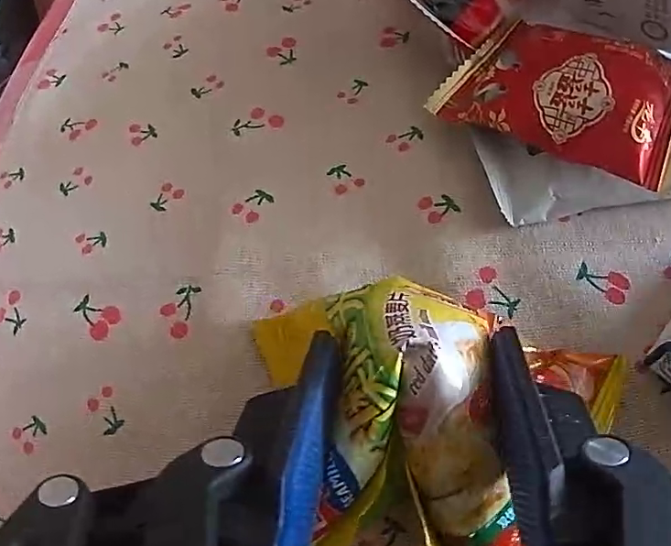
[request] How far into the scene is the cherry-print table located at (205, 120), counting from the camera? Use a full sentence.
[reply] The range from the camera to the cherry-print table located at (205, 120) is 0.200 m.
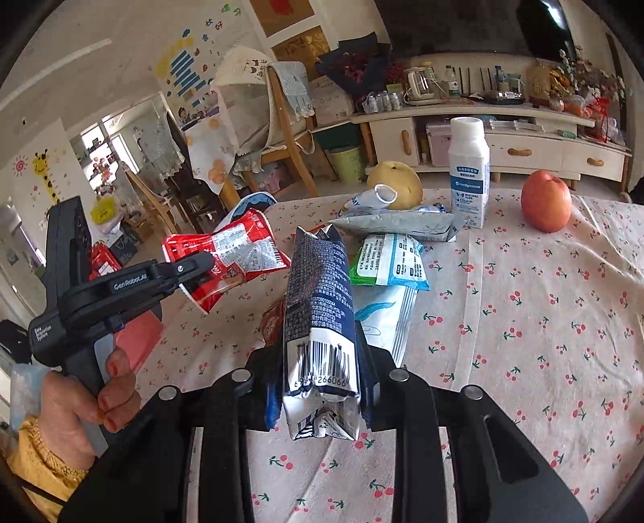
[request] How far into the scene is the white packet located at (386, 317), counting from the camera? Use a full sentence.
[reply] The range from the camera to the white packet located at (386, 317) is 0.204 m.
